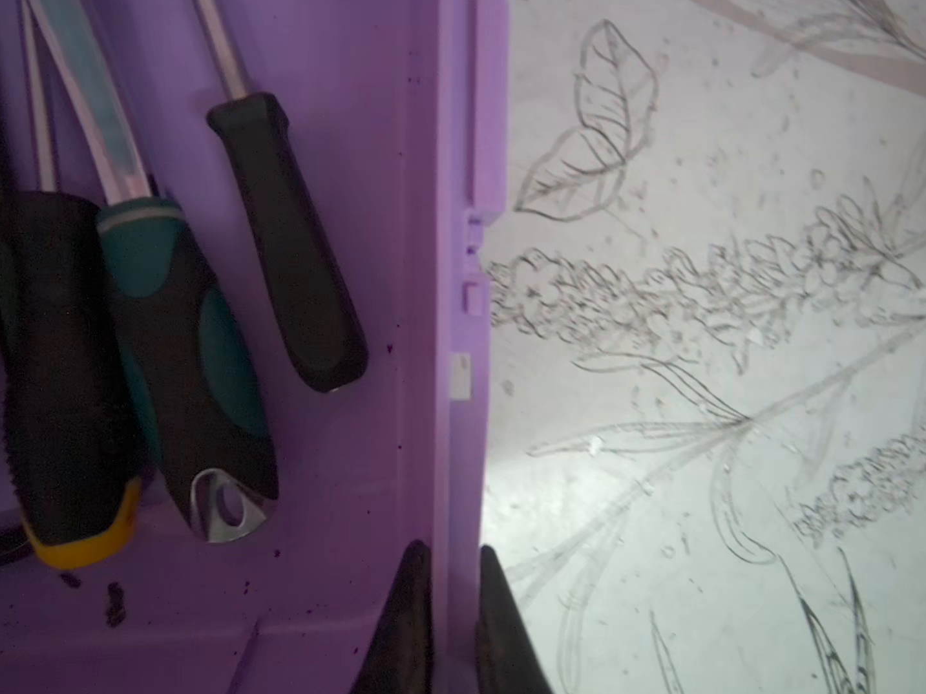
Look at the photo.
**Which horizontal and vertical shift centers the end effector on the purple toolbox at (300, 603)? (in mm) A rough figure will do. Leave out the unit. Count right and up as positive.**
(-49, -49)

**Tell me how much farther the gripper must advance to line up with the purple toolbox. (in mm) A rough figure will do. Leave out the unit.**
23

